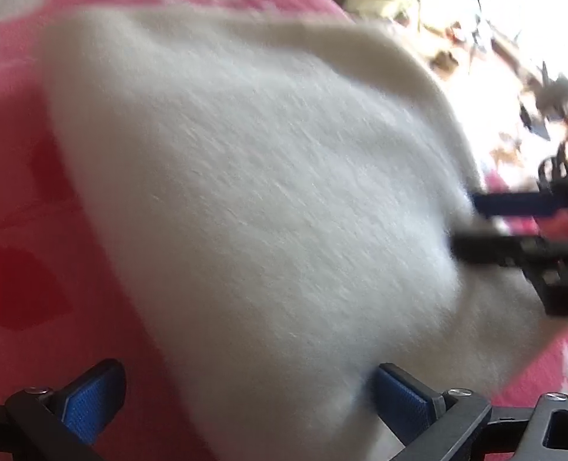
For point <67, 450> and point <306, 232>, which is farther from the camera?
It's point <306, 232>.
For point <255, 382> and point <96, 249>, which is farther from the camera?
It's point <96, 249>.
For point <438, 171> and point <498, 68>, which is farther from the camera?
It's point <498, 68>.
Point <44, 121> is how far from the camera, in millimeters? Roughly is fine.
Roughly 230 mm from the viewpoint.
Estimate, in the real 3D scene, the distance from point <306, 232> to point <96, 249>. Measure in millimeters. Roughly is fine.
Somewhere around 106 mm.
